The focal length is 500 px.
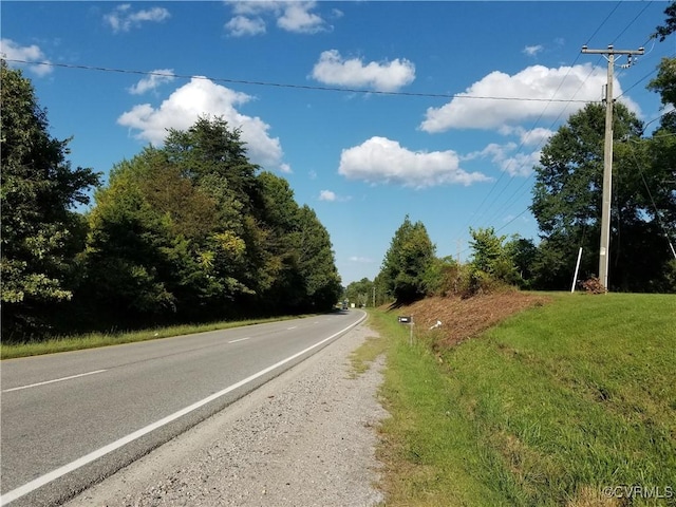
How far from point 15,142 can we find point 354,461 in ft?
59.5

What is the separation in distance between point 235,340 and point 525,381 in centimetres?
1267

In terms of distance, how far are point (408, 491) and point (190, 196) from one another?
34.3 m

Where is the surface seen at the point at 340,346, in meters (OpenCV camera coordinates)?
(0.10, 3.61, 19.34)

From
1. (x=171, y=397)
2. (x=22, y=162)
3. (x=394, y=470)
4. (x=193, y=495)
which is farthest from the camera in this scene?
(x=22, y=162)

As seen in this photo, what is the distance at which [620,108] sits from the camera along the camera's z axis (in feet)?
161

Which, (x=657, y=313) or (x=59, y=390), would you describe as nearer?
(x=59, y=390)

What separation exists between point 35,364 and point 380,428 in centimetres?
940

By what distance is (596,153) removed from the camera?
162 feet

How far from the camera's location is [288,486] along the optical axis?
190 inches

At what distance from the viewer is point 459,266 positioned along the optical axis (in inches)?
1459

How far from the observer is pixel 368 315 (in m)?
66.1

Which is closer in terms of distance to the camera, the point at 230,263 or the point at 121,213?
the point at 121,213

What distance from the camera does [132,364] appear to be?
40.3 feet

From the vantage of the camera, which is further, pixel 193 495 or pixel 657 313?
pixel 657 313

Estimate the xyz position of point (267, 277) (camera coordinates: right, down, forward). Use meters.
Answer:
(-6.59, 2.23, 46.94)

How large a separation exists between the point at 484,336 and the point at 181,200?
84.9 ft

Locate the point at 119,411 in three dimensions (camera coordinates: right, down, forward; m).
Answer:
(-3.16, 2.29, 7.25)

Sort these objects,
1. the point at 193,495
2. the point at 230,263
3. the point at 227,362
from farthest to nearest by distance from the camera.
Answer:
the point at 230,263 → the point at 227,362 → the point at 193,495

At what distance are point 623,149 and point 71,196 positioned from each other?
38097 mm

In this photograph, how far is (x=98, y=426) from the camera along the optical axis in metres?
6.42

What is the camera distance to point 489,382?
11.5 m

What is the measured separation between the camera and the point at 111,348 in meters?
17.0
